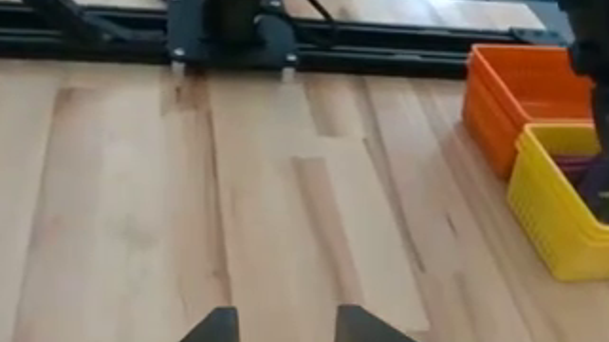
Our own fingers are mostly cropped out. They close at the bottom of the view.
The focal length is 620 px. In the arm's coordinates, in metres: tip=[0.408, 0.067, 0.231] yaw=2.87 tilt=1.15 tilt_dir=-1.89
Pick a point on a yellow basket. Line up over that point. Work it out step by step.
Yellow basket: pixel (590, 249)
Going straight down, the gripper lands: below the picture
Error right in the picture ≈ 0.255 m
Error up in the picture ≈ 0.222 m
Picture right, in the arm's axes = (cos(yaw), sin(yaw)) = (cos(2.87), sin(2.87)) = (-0.963, 0.268)
Picture up, in the arm's axes = (-sin(yaw), cos(yaw)) = (-0.268, -0.963)
Move = error right × picture right + error up × picture up = 0.255 × (-0.963, 0.268) + 0.222 × (-0.268, -0.963) = (-0.305, -0.145) m
Goal = tip + move = (0.408, 0.067) + (-0.305, -0.145) = (0.103, -0.078) m
Distance to move = √((-0.305)² + (-0.145)²) = 0.338 m
Lined up before moving (within 0.02 m)? 0.338 ≥ 0.02, so no
